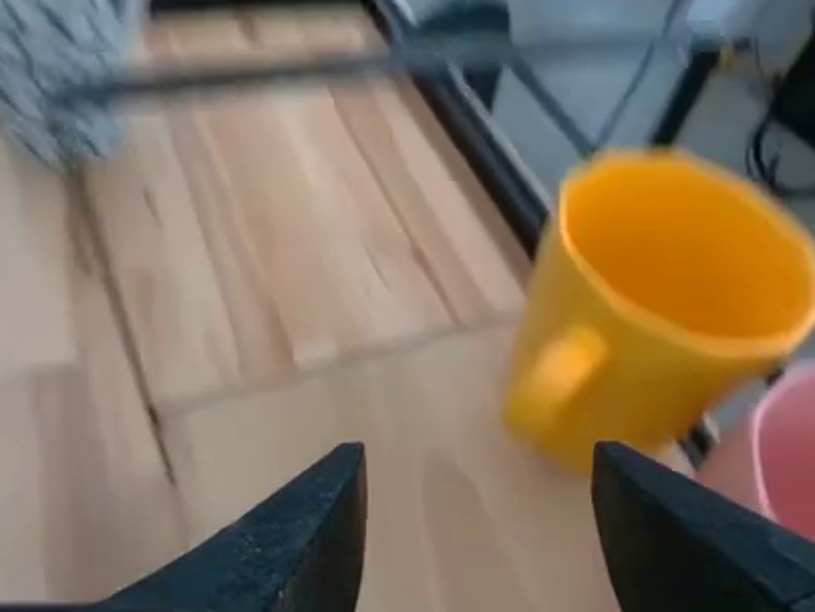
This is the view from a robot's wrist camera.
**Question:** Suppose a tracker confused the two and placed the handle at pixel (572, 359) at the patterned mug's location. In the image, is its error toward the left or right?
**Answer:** left

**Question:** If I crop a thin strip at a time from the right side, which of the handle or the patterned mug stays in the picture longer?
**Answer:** the patterned mug

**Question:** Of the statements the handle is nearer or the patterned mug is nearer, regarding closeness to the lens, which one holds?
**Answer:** the handle is nearer

